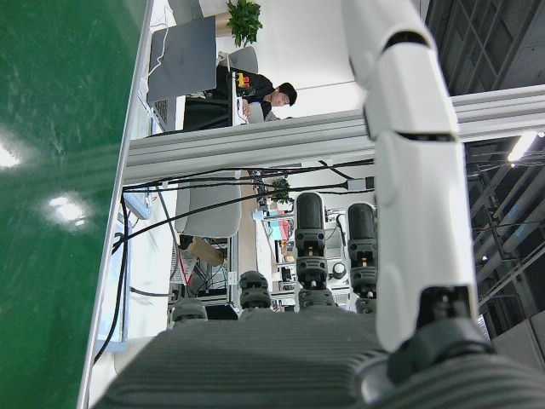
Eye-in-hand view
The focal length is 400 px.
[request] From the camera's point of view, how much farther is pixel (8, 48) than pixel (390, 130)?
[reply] 12.2 centimetres
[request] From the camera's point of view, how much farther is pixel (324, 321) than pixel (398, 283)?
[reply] 3.2 centimetres
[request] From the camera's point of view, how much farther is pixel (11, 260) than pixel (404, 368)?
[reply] 12.6 centimetres
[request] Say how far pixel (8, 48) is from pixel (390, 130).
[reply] 22.9 centimetres
